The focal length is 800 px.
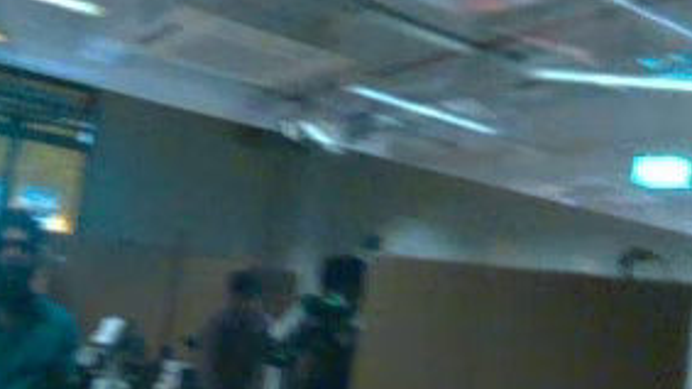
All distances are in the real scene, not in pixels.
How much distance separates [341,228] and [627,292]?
134.5 cm

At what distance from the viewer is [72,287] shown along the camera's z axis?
2.129m

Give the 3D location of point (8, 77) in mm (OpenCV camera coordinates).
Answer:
(-951, -331, 2186)

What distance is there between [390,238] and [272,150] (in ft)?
1.592

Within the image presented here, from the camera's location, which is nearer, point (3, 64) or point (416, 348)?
point (416, 348)

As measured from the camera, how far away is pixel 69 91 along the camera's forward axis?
226.9 cm

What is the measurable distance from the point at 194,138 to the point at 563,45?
1.207 meters

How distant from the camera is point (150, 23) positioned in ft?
7.574

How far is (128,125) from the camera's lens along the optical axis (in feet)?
7.666

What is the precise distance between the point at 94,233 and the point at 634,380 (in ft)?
4.913

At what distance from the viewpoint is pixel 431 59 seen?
104.53 inches

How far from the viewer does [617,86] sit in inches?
108.23

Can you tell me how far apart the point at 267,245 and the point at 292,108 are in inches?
18.23

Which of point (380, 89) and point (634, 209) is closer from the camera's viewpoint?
point (380, 89)

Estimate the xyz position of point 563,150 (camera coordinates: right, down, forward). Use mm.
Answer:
(799, -156, 3069)

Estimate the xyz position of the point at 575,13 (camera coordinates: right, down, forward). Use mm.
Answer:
(682, -537, 2521)

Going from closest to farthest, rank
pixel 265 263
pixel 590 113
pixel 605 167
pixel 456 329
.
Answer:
1. pixel 456 329
2. pixel 265 263
3. pixel 590 113
4. pixel 605 167

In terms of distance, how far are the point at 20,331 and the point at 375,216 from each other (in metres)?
1.180

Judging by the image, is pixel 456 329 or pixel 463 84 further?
pixel 463 84

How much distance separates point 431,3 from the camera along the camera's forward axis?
2450 mm

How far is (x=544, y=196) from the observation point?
118.76 inches

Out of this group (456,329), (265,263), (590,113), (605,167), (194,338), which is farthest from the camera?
(605,167)

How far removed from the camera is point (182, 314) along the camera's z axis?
7.404 ft
